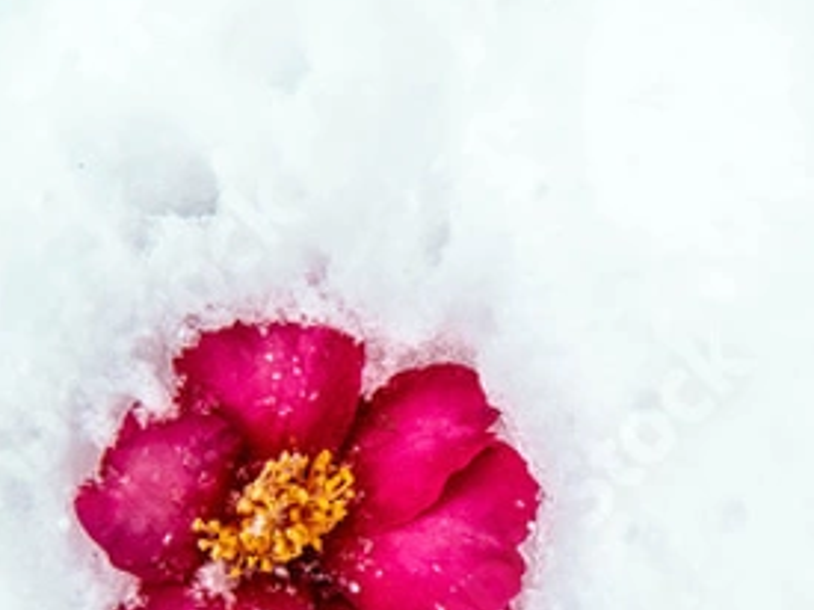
Q: What is the depth value of the flower center? Reply in plain English.
A: 0.327 m.
